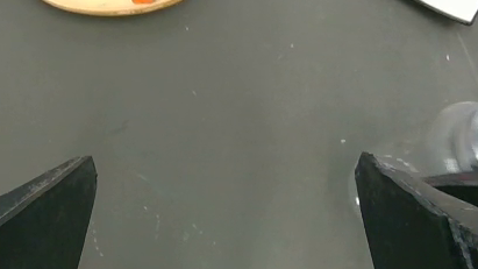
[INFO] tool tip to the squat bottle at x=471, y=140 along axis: 6.5 cm.
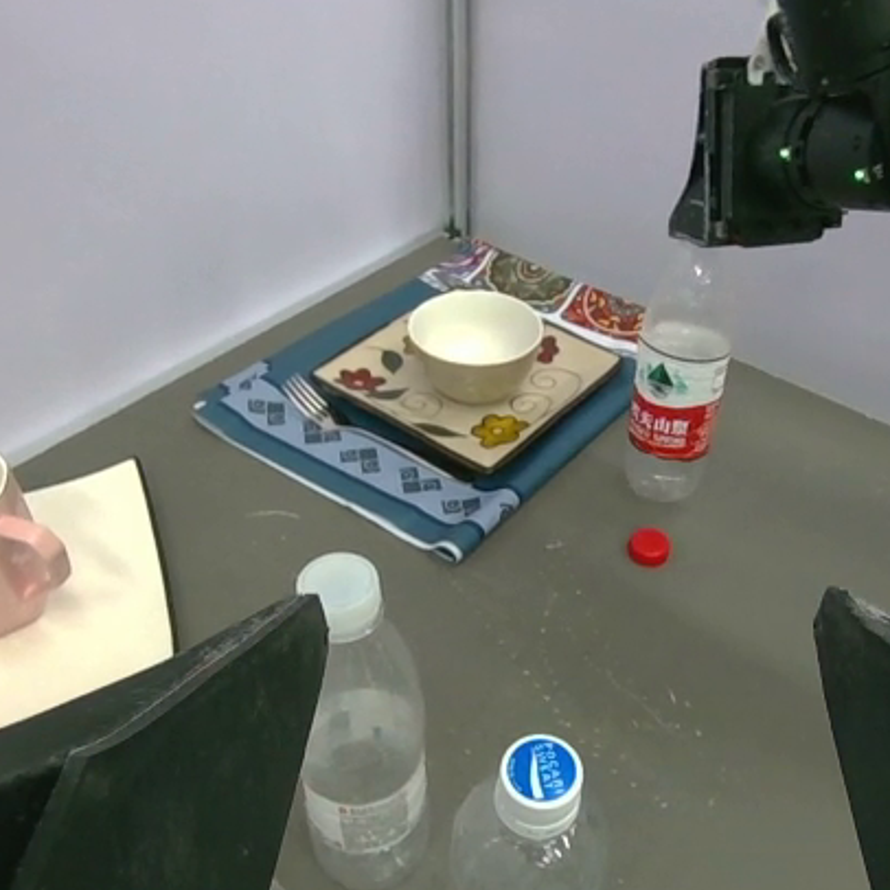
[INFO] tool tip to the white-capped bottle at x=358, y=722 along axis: 8.1 cm.
